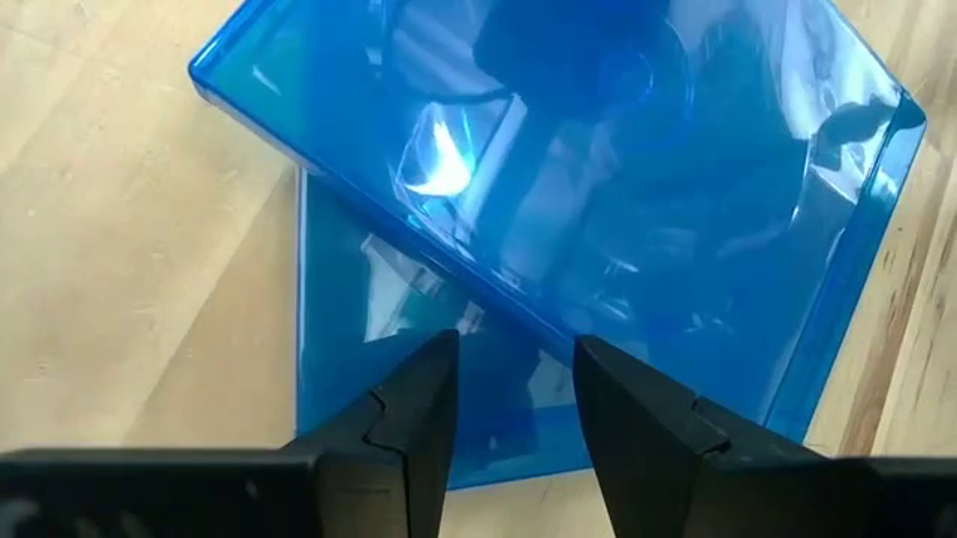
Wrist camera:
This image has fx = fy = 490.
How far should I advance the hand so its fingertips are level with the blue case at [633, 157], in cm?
roughly 4.7 cm
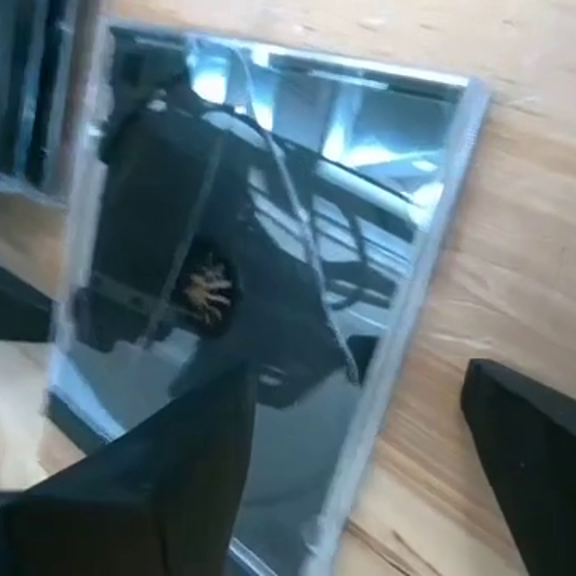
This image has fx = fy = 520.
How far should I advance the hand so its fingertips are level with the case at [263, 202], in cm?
roughly 3.7 cm
